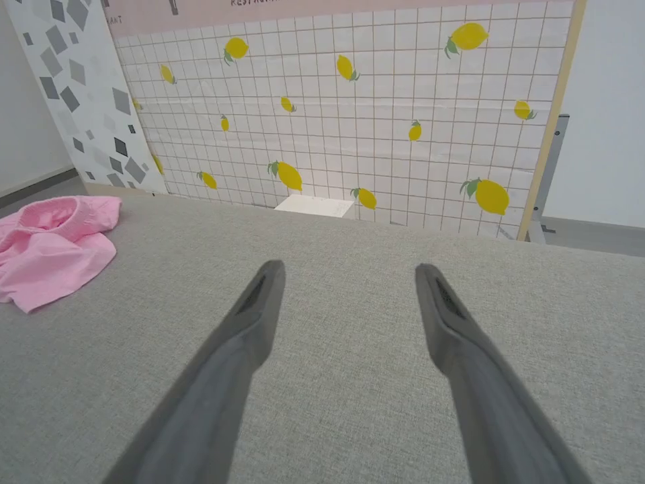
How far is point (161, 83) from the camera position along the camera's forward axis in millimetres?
1051

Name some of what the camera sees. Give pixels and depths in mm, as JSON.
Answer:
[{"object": "garment", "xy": [21, 259], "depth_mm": 347}]

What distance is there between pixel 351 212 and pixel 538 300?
0.70 meters

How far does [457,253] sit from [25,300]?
450mm

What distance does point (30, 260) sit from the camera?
345mm

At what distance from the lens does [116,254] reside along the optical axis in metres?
0.41

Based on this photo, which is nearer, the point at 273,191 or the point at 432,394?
the point at 432,394

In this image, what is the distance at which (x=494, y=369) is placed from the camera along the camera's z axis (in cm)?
7.0

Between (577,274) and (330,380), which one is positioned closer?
(330,380)

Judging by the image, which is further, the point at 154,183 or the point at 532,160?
the point at 154,183

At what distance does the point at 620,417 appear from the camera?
19.2 centimetres

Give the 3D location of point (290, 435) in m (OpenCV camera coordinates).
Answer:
(-0.020, 0.122, 0.209)

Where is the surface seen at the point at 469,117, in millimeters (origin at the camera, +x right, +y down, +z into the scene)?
(336, -285, 738)

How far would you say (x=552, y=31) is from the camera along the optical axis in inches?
23.60

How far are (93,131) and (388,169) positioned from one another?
117.1 cm

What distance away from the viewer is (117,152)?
132.0cm

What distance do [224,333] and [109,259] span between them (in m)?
0.39

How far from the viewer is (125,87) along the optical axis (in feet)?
3.66
